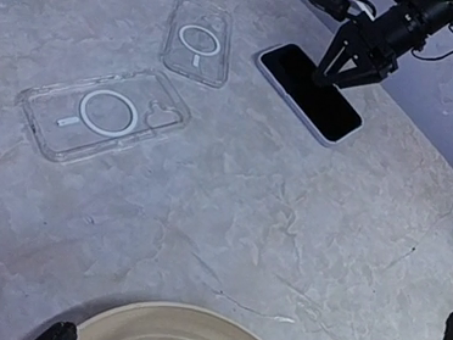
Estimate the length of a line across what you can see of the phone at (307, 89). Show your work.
True size: about 15.5 cm
Edge pixels: (273, 48), (346, 136)
Apparent size = sqrt((346 - 273)^2 + (136 - 48)^2) = 114 px
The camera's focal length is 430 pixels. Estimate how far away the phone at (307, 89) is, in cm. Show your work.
Distance = focal length * true size / apparent size = 430 * 15.5 / 114 = 58.5 cm
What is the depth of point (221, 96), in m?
0.47
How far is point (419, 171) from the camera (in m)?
0.60
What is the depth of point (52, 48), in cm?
38.8
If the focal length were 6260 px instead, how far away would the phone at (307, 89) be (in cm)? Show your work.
Distance = focal length * true size / apparent size = 6260 * 15.5 / 114 = 851.1 cm
